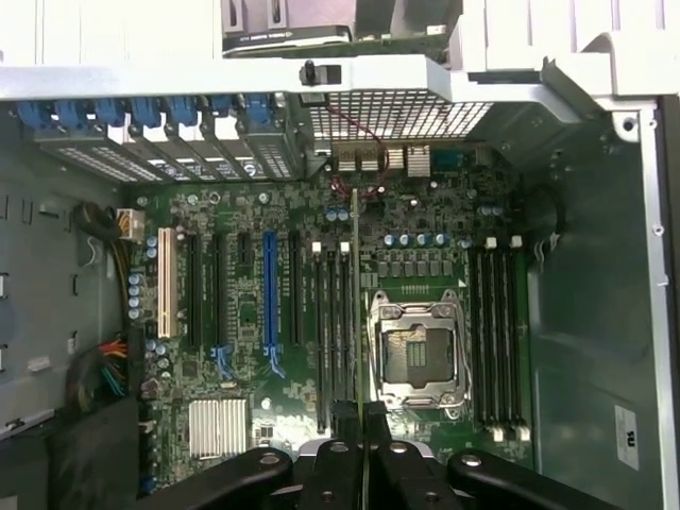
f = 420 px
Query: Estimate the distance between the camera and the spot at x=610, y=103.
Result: The spot at x=610, y=103 appears at a camera distance of 19.6 cm.
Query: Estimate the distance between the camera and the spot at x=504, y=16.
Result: The spot at x=504, y=16 appears at a camera distance of 37.3 cm.
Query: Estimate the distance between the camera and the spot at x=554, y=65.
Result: The spot at x=554, y=65 appears at a camera distance of 20.0 cm.
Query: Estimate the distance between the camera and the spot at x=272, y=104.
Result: The spot at x=272, y=104 appears at a camera distance of 23.1 cm.
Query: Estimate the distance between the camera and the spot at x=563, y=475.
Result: The spot at x=563, y=475 appears at a camera distance of 28.9 cm.
